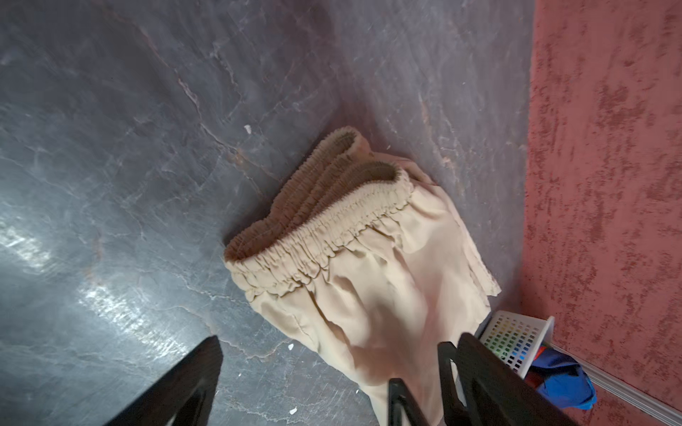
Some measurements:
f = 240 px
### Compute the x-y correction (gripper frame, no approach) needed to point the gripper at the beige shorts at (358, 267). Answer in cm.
right 1.9 cm, then down 3.8 cm

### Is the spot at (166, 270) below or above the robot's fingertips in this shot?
above

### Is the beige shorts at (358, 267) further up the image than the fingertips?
yes

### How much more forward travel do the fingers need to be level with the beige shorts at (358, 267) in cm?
roughly 9.4 cm

